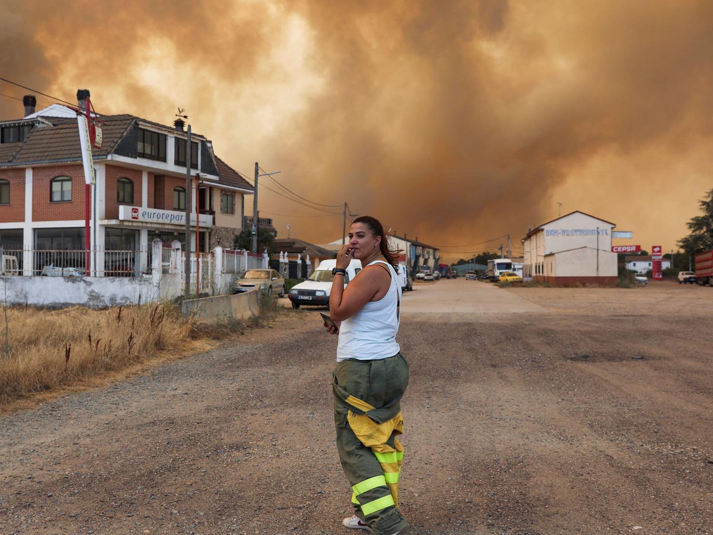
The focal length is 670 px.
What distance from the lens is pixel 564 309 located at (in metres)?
26.5

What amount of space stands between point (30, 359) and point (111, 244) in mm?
29701

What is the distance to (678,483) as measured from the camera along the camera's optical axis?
4.87 metres

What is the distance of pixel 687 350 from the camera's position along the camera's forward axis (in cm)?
1277

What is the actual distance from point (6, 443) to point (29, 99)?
144 feet

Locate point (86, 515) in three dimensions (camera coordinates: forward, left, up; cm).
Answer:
(405, 169, -155)

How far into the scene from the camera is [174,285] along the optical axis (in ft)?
56.3

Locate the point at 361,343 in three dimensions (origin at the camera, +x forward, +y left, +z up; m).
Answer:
(3.77, -0.02, -0.43)

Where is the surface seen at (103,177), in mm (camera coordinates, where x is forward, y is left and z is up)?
(35227, 13666, 4836)

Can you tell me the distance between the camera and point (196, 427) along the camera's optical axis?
255 inches

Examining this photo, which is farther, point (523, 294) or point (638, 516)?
point (523, 294)

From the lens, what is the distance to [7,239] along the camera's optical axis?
36482mm

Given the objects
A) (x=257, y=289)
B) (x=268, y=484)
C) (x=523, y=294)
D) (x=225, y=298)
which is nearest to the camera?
(x=268, y=484)

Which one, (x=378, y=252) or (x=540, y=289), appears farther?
(x=540, y=289)

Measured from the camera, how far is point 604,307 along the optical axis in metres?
27.4

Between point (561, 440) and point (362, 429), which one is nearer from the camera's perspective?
point (362, 429)

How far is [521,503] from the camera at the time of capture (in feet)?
14.5

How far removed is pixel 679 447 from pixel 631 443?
14.7 inches

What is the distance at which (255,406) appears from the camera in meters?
7.52

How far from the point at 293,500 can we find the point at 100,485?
1435 millimetres

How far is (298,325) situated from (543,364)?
879cm

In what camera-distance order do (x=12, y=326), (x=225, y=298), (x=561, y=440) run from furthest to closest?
(x=225, y=298)
(x=12, y=326)
(x=561, y=440)

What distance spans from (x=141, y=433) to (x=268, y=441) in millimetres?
1306
